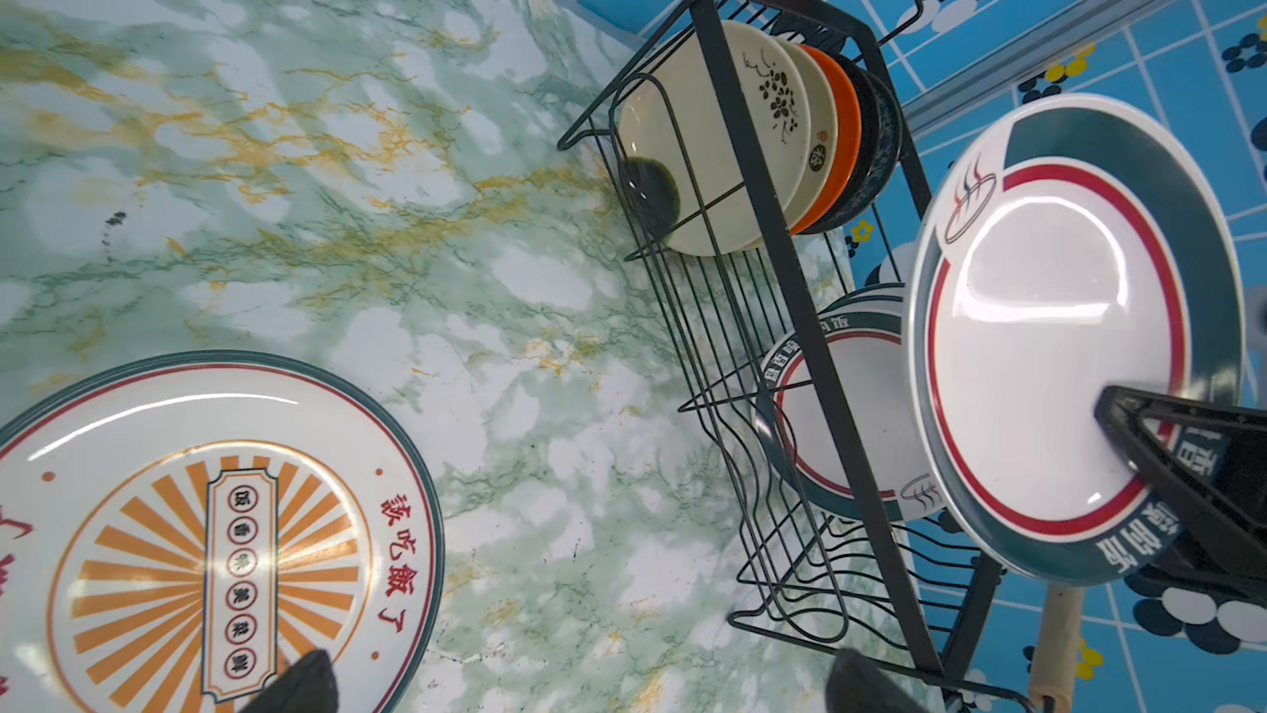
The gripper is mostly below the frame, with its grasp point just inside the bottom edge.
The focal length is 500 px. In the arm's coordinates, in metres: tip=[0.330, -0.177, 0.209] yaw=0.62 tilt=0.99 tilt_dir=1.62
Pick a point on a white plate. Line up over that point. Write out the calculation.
White plate: at (769, 76)
Spot straight below the gripper: (315, 612)
Gap right in the image ~ 0.217 m
Gap up in the image ~ 0.330 m
Image right, in the arm's axes = (cos(yaw), sin(yaw)) = (cos(0.62), sin(0.62)) = (0.814, 0.581)
Image up, in the arm's axes = (-sin(yaw), cos(yaw)) = (-0.581, 0.814)
Move = gap right * image right + gap up * image up = 0.217 * (0.814, 0.581) + 0.330 * (-0.581, 0.814) = (-0.015, 0.395) m
Target = tip + move = (0.330, -0.177) + (-0.015, 0.395) = (0.315, 0.218) m
Length of the move = sqrt((-0.015)**2 + 0.395**2) = 0.395 m
Lined up before the move (within 0.02 m)? 0.395 >= 0.02, so no
